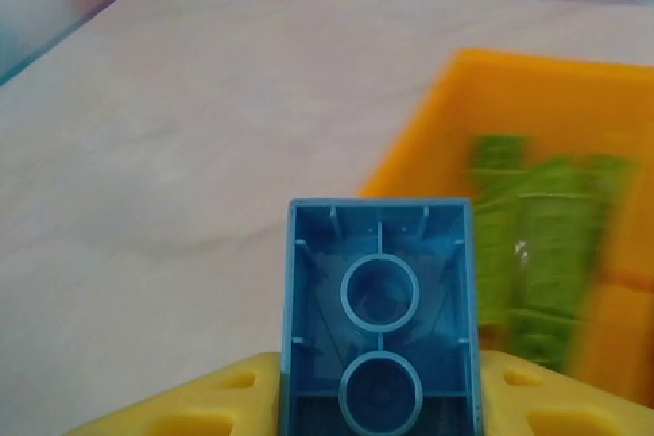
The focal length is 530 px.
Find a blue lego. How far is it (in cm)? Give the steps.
Position in the image: (382, 408)
Edge pixels: (282, 350), (478, 350)
Size in the image = 478 - 282 = 196 px
Physical size ≈ 3.1 cm
Depth = focal length * physical size / size in the image = 530 * 3.1 / 196 = 8.4 cm
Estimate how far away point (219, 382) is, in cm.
7.9
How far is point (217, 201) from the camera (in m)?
0.39
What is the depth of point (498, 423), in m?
0.07
